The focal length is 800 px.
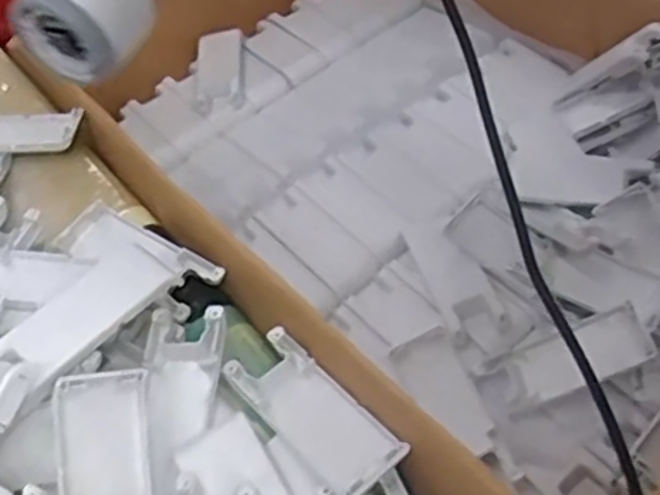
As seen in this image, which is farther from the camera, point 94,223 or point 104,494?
point 94,223

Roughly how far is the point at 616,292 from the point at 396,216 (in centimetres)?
16.6

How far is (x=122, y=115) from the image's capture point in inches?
28.50

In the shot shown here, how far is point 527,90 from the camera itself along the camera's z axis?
2.027 ft

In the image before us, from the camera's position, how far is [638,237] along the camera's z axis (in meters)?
0.477

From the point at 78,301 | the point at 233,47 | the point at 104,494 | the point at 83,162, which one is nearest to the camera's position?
the point at 104,494

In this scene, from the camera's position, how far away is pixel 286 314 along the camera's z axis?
43.3 cm

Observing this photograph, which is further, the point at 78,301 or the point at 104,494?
the point at 78,301

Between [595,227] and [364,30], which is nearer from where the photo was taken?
[595,227]

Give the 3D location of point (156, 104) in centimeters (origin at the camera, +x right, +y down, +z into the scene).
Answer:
(-14.9, -12.6, 72.0)

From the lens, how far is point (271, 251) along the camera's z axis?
1.877 feet

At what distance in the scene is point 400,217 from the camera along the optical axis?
1.866ft

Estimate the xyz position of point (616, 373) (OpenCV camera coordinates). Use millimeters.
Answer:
(167, 73, 449)

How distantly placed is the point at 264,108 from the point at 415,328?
27.7 centimetres

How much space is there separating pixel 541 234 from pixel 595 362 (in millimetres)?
90

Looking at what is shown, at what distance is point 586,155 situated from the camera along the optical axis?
0.538 metres

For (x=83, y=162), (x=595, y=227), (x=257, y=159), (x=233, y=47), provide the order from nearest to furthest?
(x=595, y=227)
(x=83, y=162)
(x=257, y=159)
(x=233, y=47)

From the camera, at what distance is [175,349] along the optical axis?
1.403 feet

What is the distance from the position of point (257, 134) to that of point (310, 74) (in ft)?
0.283

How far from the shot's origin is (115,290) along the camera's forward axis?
16.47 inches

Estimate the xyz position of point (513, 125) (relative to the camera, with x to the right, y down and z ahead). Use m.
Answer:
(0.136, -0.091, 0.578)

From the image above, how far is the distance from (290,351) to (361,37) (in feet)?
1.327

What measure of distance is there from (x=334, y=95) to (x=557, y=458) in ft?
1.221
